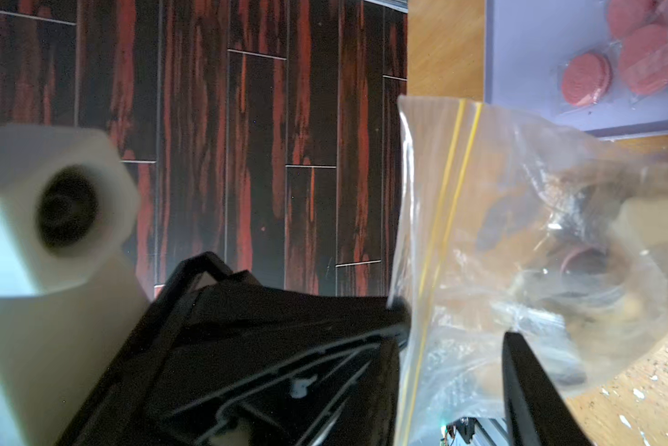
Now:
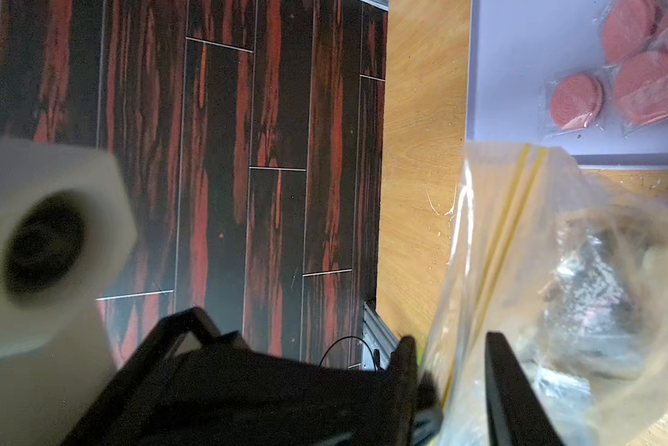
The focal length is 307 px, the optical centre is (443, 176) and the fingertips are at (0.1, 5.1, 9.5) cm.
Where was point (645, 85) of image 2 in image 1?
[646, 56]
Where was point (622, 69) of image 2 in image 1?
[625, 44]
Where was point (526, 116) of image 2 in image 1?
[541, 98]
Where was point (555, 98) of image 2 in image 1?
[566, 78]
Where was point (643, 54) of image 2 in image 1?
[643, 28]
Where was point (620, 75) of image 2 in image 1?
[624, 50]
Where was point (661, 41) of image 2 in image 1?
[659, 15]
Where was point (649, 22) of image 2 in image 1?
out of view
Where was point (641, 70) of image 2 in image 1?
[642, 43]
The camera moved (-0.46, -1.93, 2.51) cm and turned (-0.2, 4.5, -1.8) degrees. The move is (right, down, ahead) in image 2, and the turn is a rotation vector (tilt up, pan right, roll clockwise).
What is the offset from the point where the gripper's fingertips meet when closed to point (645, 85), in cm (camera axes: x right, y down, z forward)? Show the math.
Match in image 1: (646, 56)
Lens distortion: small
Corrected for the turn = (646, 56) rotated by (0.2, -4.5, 1.8) degrees = (617, 66)
Parallax in x = 617 - 645 = -28 px
Pixels from centre = 617 - 443 = 174 px
Depth = (focal length * move right - pixels from centre * move ahead) / parallax = (307 * (-0.46) - 174 * 2.51) / (-28) = (-141.22 - 436.74) / (-28) = -577.96 / (-28) = 20.6 cm
Right of the camera ~ 13.6 cm
Down from the camera ~ -5.7 cm
Offset = (right, down, depth) - fingertips = (13.6, -5.7, 20.6) - (0.1, 5.1, 9.5) = (13.5, -10.8, 11.1) cm
Between the fingers? no
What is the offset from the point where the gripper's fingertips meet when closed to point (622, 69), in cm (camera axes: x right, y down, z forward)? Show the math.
Match in image 1: (625, 44)
Lens distortion: small
Corrected for the turn = (625, 44) rotated by (0.2, -4.5, 1.8) degrees = (598, 54)
Parallax in x = 598 - 622 = -24 px
Pixels from centre = 598 - 443 = 155 px
Depth = (focal length * move right - pixels from centre * move ahead) / parallax = (307 * (-0.46) - 155 * 2.51) / (-24) = (-141.22 - 389.05) / (-24) = -530.27 / (-24) = 22.1 cm
Right of the camera ~ 12.9 cm
Down from the camera ~ -7.2 cm
Offset = (right, down, depth) - fingertips = (12.9, -7.2, 22.1) - (0.1, 5.1, 9.5) = (12.8, -12.3, 12.6) cm
Between the fingers? no
